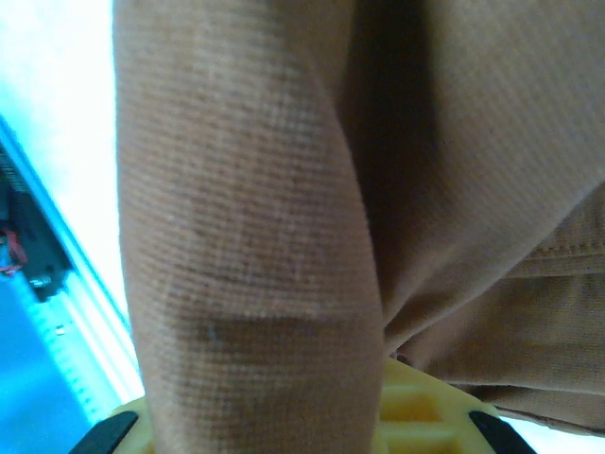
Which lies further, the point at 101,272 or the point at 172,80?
the point at 101,272

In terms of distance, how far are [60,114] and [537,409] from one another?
0.328 m

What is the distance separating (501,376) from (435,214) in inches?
3.76

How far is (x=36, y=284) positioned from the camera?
332mm

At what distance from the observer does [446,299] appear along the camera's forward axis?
93mm

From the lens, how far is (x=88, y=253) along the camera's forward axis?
0.285 meters

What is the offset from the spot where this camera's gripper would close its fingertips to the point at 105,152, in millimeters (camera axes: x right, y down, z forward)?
(-133, -88, 154)

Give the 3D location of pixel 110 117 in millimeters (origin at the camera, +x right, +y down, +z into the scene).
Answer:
(-124, -73, 237)

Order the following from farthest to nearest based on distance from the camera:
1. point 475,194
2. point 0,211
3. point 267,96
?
point 0,211, point 475,194, point 267,96

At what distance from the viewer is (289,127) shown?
0.151 ft

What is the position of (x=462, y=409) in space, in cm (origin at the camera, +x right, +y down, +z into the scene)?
(2.7, 3.0, 6.2)

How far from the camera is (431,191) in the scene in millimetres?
72

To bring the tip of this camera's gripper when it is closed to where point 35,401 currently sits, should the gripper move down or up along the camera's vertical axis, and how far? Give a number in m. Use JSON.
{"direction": "down", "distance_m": 0.136}

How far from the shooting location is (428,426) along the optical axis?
0.193ft

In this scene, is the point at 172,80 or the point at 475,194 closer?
the point at 172,80

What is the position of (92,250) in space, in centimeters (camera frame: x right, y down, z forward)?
(-16.0, 1.5, 28.1)

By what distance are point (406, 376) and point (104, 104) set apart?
0.248m

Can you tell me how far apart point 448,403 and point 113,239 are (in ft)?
0.846

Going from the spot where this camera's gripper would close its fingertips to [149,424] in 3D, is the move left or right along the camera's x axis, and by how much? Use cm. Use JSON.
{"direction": "left", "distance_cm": 2.5}

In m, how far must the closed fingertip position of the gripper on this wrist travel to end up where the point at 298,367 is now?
0.045

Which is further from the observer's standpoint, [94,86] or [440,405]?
[94,86]

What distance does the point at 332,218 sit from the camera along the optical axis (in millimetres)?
51

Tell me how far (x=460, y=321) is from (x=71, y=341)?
333mm

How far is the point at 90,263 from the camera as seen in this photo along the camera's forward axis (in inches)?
11.29

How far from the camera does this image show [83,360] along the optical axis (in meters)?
0.326

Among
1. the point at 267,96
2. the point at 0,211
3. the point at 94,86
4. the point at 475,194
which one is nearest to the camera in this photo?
the point at 267,96
